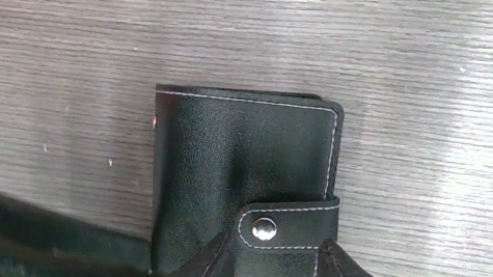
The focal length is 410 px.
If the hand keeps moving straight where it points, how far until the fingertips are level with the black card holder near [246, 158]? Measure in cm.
3.4
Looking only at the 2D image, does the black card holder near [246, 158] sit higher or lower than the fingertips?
higher
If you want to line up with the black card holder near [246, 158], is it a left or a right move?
left
